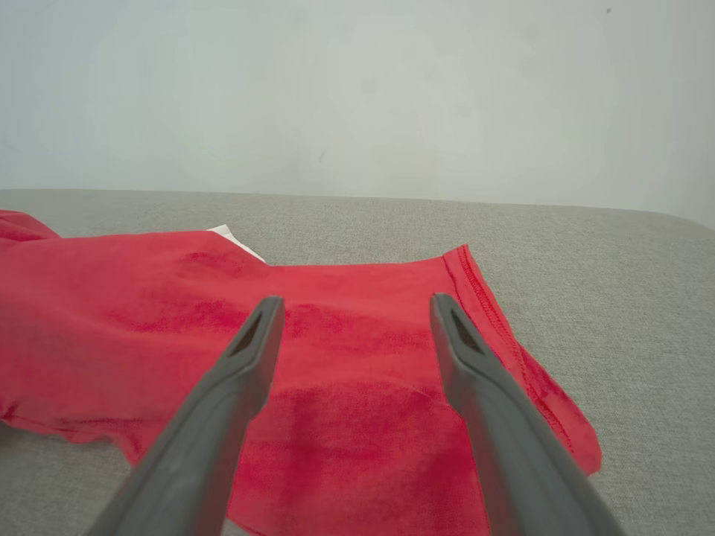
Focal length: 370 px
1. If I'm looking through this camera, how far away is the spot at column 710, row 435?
17.0 cm.
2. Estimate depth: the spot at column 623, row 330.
23.3 cm.
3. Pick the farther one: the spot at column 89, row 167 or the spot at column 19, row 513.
The spot at column 89, row 167.
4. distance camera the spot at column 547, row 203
61.2 cm.
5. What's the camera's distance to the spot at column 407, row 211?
40.1 cm.
